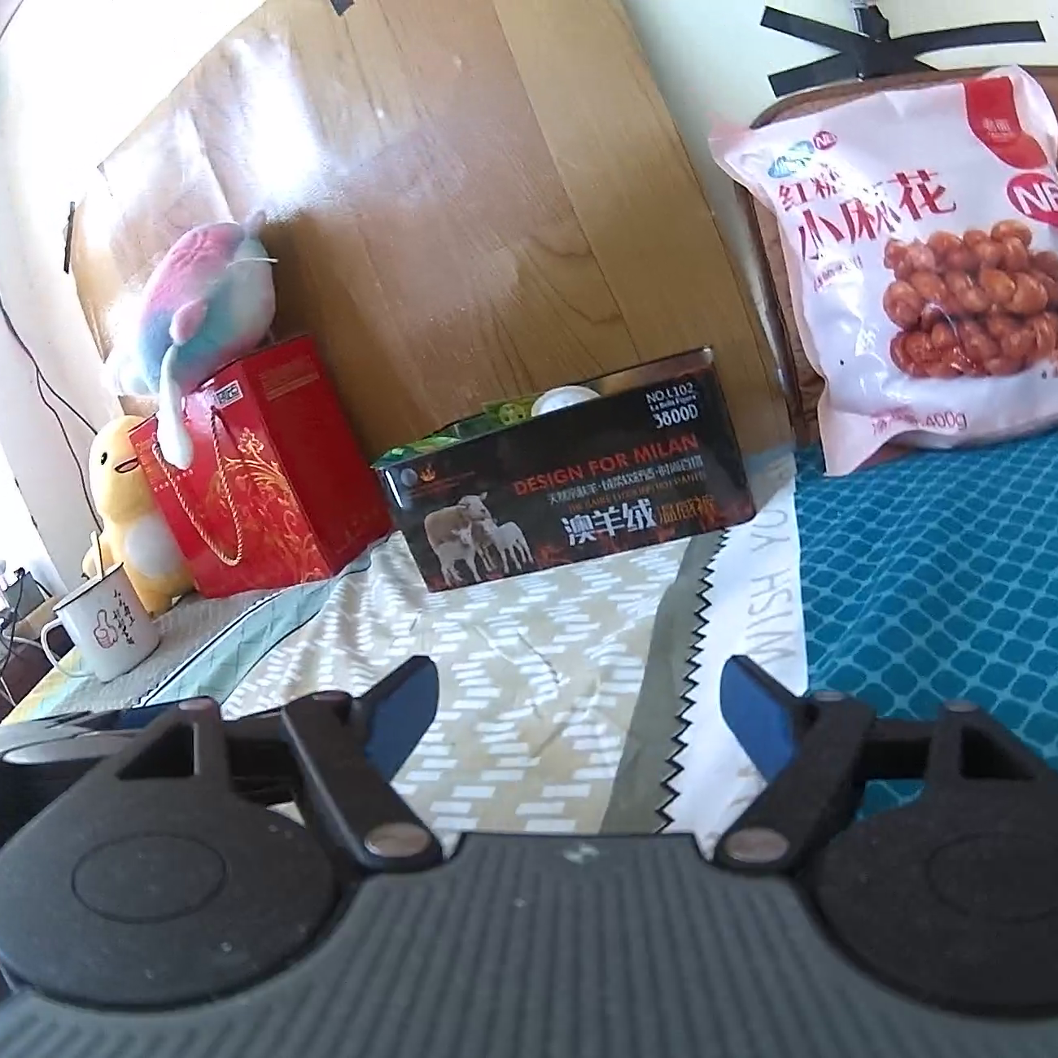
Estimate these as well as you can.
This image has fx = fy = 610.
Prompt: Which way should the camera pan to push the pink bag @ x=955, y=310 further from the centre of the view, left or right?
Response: left

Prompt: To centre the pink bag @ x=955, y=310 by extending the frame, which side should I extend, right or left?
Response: right

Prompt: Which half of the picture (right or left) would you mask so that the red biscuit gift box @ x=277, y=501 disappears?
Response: left

